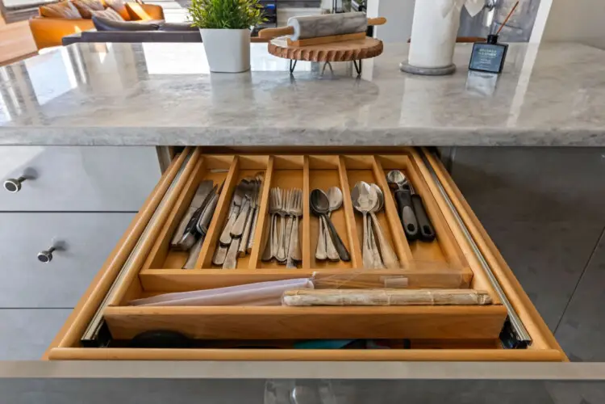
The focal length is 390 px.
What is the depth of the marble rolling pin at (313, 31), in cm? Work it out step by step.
Edges: (257, 34), (385, 22)
True size parallel to the image plane ≈ 34.8 cm
Size in pixels = √((385 - 257)² + (34 - 22)²) = 129 px
Distance from the camera = focal length · true size / size in pixels = 390 · 34.8 / 129 = 105.2 cm
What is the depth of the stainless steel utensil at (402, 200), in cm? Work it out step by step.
Edges: (393, 169), (417, 239)
True size parallel to the image plane ≈ 14.4 cm
Size in pixels = √((417 - 393)² + (239 - 169)²) = 74 px
Distance from the camera = focal length · true size / size in pixels = 390 · 14.4 / 74 = 75.9 cm
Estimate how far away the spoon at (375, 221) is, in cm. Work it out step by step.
Edges: (380, 188), (381, 261)
True size parallel to the image plane ≈ 13.0 cm
Size in pixels = √((381 - 380)² + (261 - 188)²) = 73 px
Distance from the camera = focal length · true size / size in pixels = 390 · 13.0 / 73 = 69.5 cm
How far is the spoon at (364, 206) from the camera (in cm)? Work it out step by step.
Edges: (362, 180), (374, 268)
True size parallel to the image plane ≈ 17.5 cm
Size in pixels = √((374 - 362)² + (268 - 180)²) = 89 px
Distance from the camera = focal length · true size / size in pixels = 390 · 17.5 / 89 = 76.7 cm
